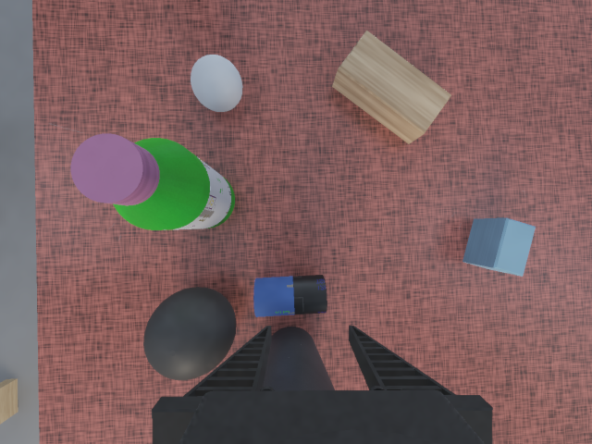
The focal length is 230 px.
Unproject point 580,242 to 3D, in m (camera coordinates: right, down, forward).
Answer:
(0.293, 0.021, 0.233)

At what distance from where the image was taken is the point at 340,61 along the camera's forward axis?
225 mm

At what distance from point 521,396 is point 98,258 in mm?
436

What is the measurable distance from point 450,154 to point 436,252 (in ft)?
0.33

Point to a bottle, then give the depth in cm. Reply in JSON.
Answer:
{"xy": [152, 182], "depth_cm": 10.6}

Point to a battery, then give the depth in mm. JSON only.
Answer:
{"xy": [289, 295], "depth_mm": 187}

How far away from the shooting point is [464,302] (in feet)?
0.74

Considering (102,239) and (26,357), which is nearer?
(102,239)

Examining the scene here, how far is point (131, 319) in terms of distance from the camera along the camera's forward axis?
212 millimetres

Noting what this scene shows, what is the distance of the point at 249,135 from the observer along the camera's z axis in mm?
220

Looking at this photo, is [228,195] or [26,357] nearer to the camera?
[228,195]

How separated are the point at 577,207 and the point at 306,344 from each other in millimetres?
308

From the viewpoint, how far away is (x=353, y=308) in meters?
0.22

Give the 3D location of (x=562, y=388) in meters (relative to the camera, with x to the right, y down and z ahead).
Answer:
(0.271, 0.170, 0.229)

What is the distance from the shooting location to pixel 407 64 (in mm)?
200

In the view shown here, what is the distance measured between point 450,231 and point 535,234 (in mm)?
90

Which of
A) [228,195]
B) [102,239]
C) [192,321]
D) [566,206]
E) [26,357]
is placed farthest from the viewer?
[26,357]

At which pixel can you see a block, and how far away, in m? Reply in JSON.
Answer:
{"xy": [499, 244], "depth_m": 0.192}

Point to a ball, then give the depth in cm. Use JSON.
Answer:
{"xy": [190, 333], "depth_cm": 15.3}

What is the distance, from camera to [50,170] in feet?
0.69

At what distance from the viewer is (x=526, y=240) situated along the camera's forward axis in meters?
0.19
